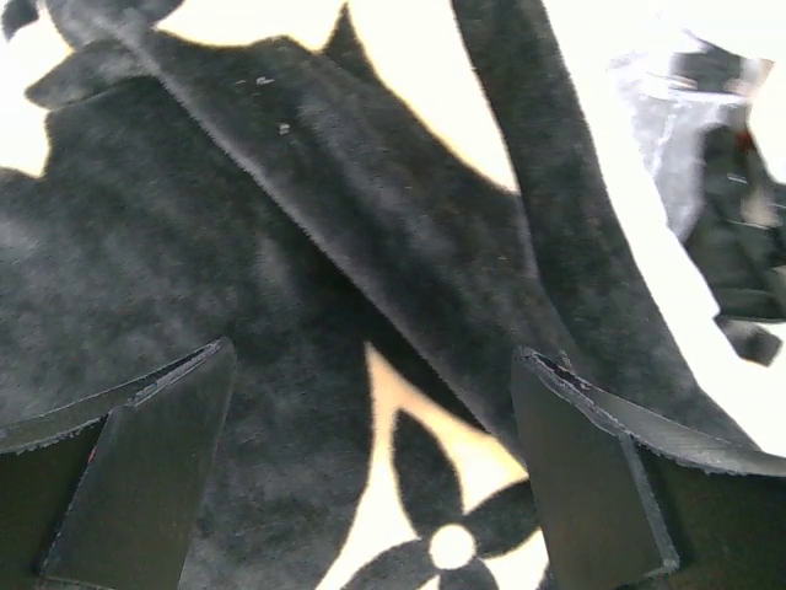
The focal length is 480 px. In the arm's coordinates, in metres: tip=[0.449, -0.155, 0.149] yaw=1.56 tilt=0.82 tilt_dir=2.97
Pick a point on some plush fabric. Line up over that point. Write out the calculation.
Plush fabric: pixel (356, 189)
Where the gripper would land: (359, 335)
Error right in the picture ≈ -0.003 m
Error up in the picture ≈ 0.054 m
Picture right, in the arm's axes = (cos(yaw), sin(yaw)) = (cos(1.56), sin(1.56)) = (0.011, 1.000)
Picture up, in the arm's axes = (-sin(yaw), cos(yaw)) = (-1.000, 0.011)
Move = error right · picture right + error up · picture up = -0.003 · (0.011, 1.000) + 0.054 · (-1.000, 0.011) = (-0.054, -0.002) m
Target = tip + move = (0.449, -0.155) + (-0.054, -0.002) = (0.395, -0.157) m
Distance to move = √((-0.054)² + (-0.002)²) = 0.054 m
Lined up before the move (within 0.02 m)? 0.054 ≥ 0.02, so no
